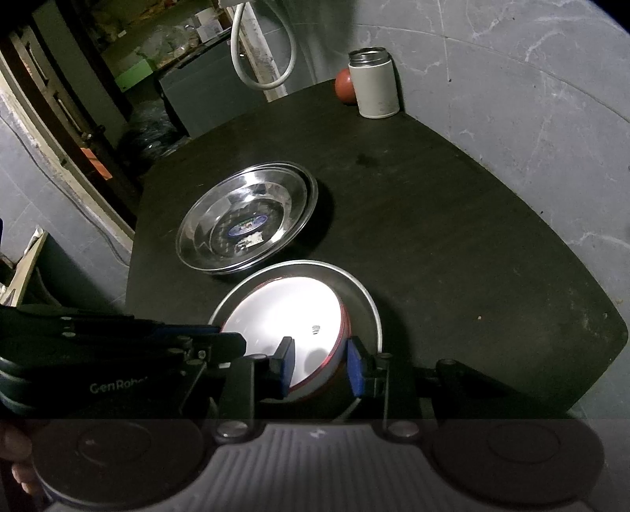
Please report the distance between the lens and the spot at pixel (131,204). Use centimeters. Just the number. 101.7
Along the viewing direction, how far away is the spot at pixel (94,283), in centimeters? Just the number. 97.4
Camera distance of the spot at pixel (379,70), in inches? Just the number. 13.6
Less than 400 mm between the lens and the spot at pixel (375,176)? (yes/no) yes
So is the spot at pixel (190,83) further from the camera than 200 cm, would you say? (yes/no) no
